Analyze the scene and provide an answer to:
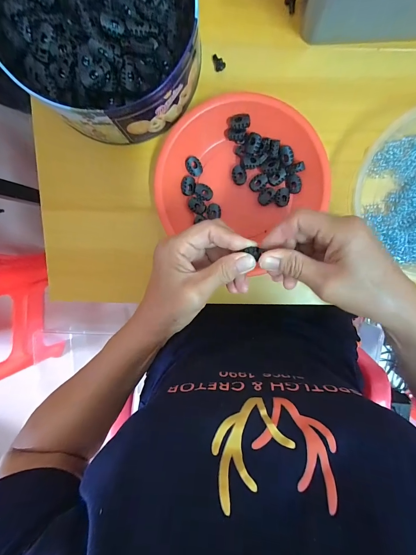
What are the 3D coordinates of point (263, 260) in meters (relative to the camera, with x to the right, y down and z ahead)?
(0.049, -0.014, 0.230)

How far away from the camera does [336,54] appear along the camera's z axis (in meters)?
0.31

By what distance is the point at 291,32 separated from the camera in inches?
12.25

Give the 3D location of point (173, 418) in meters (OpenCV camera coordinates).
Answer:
(-0.027, 0.110, 0.207)

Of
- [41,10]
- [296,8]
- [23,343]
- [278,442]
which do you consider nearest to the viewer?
[278,442]

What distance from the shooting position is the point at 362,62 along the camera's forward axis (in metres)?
0.30

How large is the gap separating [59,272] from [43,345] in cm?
59.0

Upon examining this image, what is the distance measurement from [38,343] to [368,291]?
35.62 inches

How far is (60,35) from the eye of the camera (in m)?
0.27

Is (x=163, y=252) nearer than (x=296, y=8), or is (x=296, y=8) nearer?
(x=163, y=252)

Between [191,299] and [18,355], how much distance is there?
760 millimetres

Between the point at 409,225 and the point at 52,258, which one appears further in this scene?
the point at 52,258

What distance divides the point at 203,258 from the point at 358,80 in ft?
0.94

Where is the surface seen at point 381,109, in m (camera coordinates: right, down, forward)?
(0.211, -0.204, 0.320)

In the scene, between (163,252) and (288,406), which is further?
(163,252)

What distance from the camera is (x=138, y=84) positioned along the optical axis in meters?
0.28

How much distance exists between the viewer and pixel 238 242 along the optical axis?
239mm

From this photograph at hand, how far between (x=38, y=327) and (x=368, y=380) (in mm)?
861

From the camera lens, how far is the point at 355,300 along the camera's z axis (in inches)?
8.28

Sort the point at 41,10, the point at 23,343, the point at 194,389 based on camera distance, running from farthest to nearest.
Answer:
the point at 23,343, the point at 41,10, the point at 194,389

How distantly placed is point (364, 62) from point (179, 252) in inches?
12.24

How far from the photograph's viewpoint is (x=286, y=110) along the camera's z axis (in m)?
0.30

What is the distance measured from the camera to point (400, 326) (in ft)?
0.68
